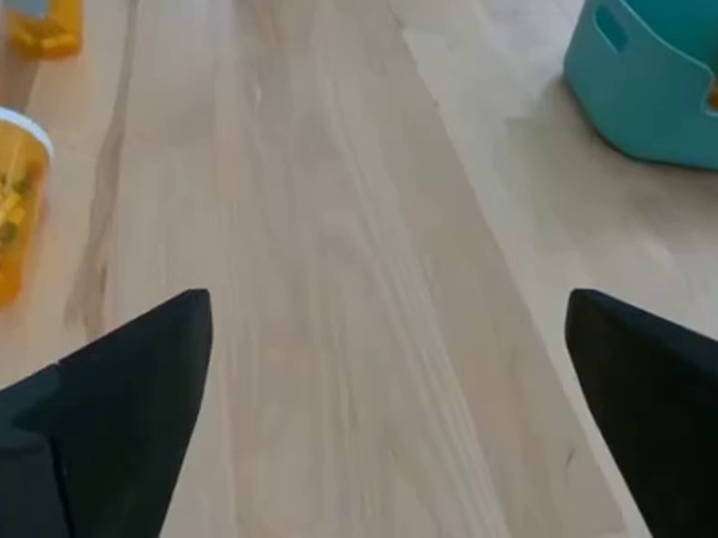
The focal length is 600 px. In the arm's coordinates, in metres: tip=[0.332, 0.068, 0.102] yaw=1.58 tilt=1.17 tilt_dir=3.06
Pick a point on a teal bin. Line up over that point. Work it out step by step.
Teal bin: pixel (660, 80)
Spot straight below the gripper: (289, 527)
Offset right in the picture ~ 0.198 m
Offset up in the picture ~ 0.236 m
Picture right, in the arm's axes = (cos(yaw), sin(yaw)) = (cos(1.58), sin(1.58)) = (-0.009, 1.000)
Picture up, in the arm's axes = (-sin(yaw), cos(yaw)) = (-1.000, -0.009)
Move = offset right * picture right + offset up * picture up = 0.198 * (-0.009, 1.000) + 0.236 * (-1.000, -0.009) = (-0.238, 0.196) m
New position = tip + move = (0.332, 0.068) + (-0.238, 0.196) = (0.094, 0.264) m
Length of the move = sqrt((-0.238)**2 + 0.196**2) = 0.308 m
Lined up already (within 0.02 m)? 0.308 >= 0.02, so no
